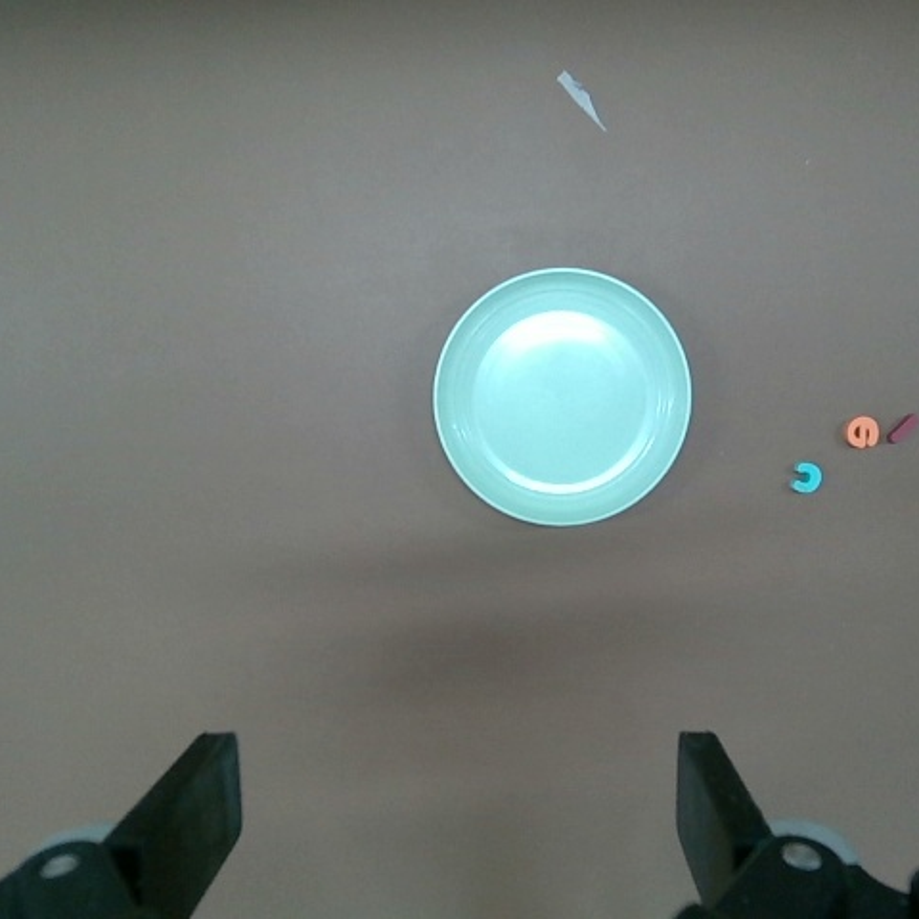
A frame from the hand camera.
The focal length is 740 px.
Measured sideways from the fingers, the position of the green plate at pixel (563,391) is 5.4 centimetres right.
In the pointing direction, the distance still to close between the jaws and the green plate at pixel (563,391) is 43.0 centimetres.
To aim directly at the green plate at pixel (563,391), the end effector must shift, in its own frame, up.
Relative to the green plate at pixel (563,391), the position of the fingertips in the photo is lower.
